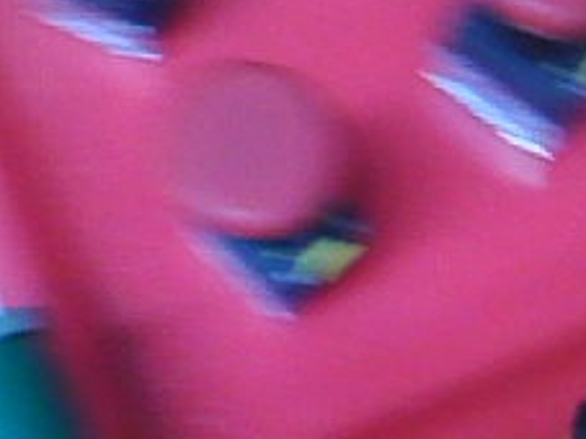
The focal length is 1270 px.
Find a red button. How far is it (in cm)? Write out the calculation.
Pixel: (264, 153)
Edges: (174, 149), (349, 149)
Apparent span = 349 - 174 = 175 px
True span ≈ 3.6 cm
Depth = focal length × true span / apparent span = 1270 × 3.6 / 175 = 26.1 cm
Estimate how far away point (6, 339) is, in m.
0.261
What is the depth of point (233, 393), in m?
0.322
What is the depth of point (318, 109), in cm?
26.2
